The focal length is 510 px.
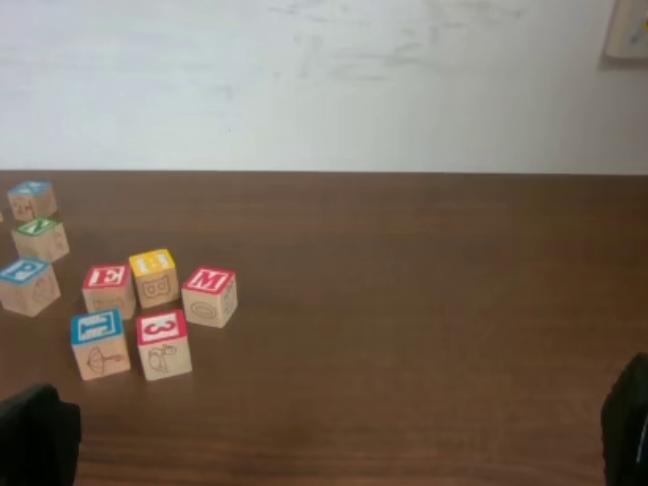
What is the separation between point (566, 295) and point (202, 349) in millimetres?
290

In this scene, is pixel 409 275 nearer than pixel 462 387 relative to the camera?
No

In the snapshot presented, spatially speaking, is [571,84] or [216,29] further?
[571,84]

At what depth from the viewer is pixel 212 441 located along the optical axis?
29.3cm

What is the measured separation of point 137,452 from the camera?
28.5 cm

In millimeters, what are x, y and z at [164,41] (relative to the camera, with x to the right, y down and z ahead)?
(-174, -220, 547)

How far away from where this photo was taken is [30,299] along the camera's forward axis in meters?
0.377

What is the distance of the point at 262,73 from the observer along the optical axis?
568 millimetres

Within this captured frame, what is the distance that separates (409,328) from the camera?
14.97 inches

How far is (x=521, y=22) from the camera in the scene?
54.4 centimetres

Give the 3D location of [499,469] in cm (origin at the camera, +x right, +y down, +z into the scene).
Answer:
(9.5, 12.3, 28.1)

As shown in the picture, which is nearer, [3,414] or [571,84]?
[3,414]

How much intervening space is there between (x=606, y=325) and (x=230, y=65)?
1.457 feet

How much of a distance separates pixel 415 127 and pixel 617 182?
254mm

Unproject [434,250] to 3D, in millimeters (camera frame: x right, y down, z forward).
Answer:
(102, 6, 476)

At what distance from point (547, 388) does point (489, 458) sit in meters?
0.073

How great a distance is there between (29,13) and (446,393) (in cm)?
55.8

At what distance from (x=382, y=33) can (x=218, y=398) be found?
0.415 m

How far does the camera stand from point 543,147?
2.025 feet

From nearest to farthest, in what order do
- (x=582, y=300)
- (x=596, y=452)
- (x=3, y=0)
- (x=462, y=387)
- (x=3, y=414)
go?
(x=3, y=414) < (x=596, y=452) < (x=462, y=387) < (x=582, y=300) < (x=3, y=0)

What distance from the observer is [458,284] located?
0.429 m

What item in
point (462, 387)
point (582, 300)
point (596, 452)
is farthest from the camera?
point (582, 300)

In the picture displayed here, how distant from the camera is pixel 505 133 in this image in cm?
60.7
